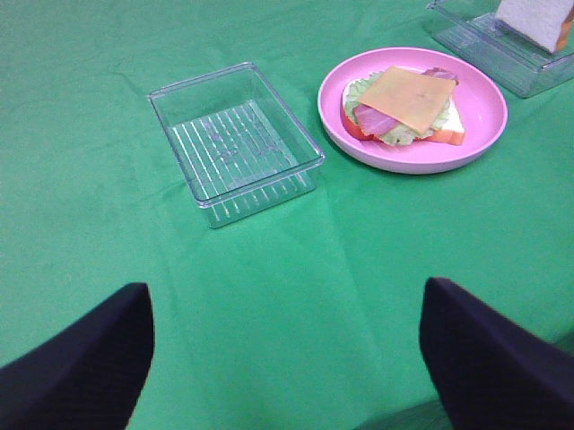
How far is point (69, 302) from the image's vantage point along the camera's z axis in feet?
1.30

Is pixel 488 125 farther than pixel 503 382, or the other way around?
pixel 488 125

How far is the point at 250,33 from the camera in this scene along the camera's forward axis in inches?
26.70

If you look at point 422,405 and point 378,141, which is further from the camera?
point 378,141

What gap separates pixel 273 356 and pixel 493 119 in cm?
35.5

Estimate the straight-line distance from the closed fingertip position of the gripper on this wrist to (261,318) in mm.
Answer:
270

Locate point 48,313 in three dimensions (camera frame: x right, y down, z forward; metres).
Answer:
(-0.207, 0.104, 0.391)

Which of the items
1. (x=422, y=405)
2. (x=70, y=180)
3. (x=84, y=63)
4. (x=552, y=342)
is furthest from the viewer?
(x=84, y=63)

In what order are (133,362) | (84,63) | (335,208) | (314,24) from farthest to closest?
(314,24)
(84,63)
(335,208)
(133,362)

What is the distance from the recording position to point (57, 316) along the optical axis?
38.9 centimetres

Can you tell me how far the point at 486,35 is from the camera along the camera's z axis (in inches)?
22.15

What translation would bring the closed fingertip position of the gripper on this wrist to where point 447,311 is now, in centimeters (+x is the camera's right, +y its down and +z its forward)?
(3.8, -0.5, -1.7)

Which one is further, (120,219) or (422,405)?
(120,219)

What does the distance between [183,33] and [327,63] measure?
0.770 feet

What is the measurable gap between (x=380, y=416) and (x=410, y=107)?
321 mm

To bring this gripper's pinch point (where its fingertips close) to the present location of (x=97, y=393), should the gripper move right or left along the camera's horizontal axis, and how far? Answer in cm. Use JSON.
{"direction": "left", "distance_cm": 3.7}

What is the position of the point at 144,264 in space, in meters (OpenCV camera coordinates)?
(-0.133, 0.066, 0.420)

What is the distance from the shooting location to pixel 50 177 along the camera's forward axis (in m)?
0.50

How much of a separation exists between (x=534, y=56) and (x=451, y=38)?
0.369ft

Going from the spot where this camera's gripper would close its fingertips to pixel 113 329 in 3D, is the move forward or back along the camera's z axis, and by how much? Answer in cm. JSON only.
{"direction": "back", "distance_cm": 2.6}

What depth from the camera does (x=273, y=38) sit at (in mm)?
666

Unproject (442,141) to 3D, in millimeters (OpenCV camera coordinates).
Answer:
(177, -60, 500)

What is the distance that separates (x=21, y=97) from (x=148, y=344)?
60.0cm

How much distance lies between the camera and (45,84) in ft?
2.01

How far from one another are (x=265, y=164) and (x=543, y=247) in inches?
11.26

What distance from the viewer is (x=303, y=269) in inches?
16.11

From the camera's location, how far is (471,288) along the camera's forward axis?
391 millimetres
